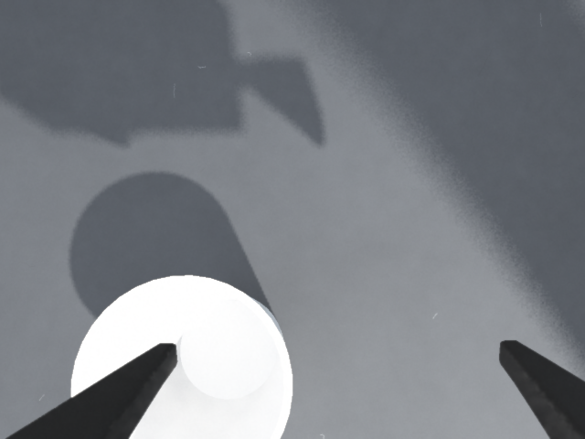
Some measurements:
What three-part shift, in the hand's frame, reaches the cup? Left by 67 millimeters; down by 62 millimeters; forward by 107 millimeters.
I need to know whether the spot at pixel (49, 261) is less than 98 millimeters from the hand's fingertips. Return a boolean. False
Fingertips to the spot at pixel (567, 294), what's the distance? 178 millimeters.
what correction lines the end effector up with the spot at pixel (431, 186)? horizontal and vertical Right by 53 millimeters; up by 26 millimeters.
